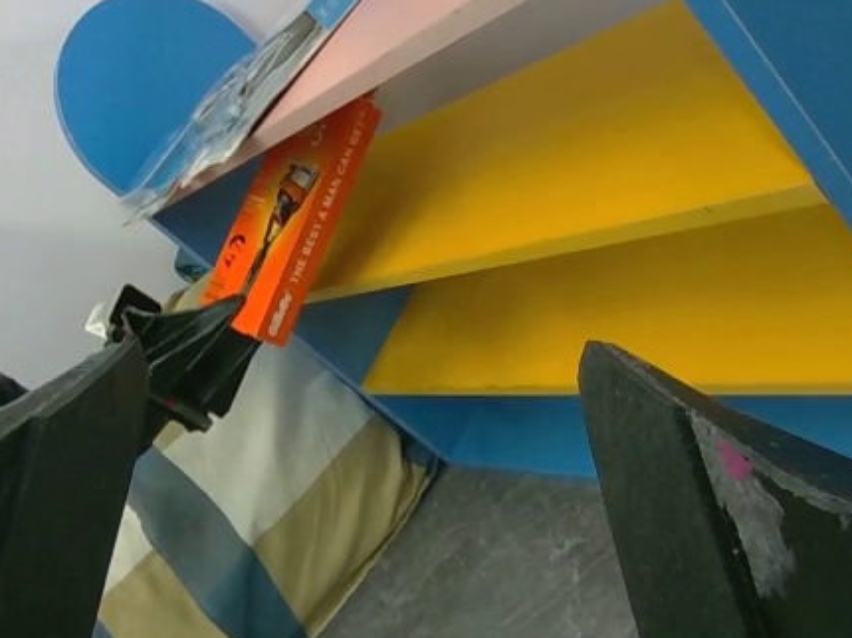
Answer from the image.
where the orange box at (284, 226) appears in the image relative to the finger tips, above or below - above
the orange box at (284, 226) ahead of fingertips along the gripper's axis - 27.6cm
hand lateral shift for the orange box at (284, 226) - left: 5.5cm
